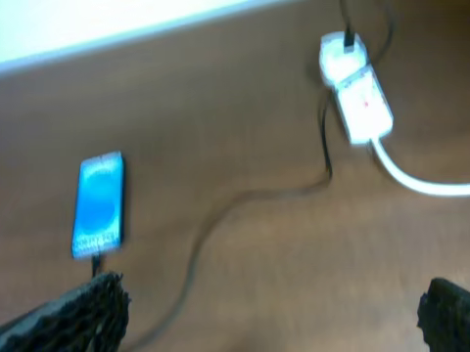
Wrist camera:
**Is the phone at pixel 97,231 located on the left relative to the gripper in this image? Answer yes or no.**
Yes.

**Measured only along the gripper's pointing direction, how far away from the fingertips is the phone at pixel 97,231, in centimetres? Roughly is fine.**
31 centimetres.

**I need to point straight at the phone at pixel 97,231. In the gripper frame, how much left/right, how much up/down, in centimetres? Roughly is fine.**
26 centimetres left, 19 centimetres down.

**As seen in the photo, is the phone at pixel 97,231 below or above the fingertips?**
Above.

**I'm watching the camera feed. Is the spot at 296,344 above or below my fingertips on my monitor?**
Below.

